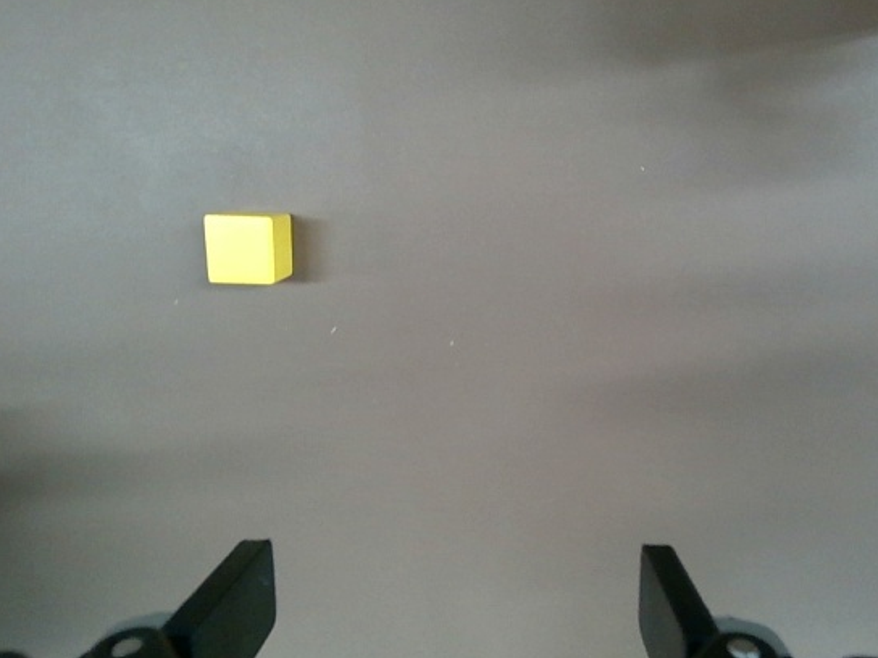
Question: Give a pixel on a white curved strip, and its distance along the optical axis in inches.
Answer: I don't see the white curved strip anywhere in the frame.

